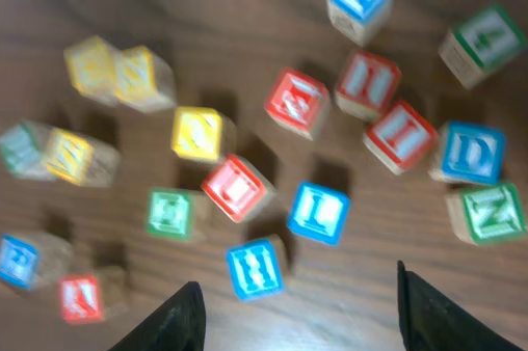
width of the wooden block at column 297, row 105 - 1.5 in
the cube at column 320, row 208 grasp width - 1.2 in
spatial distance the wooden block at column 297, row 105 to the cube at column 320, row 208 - 2.6 in
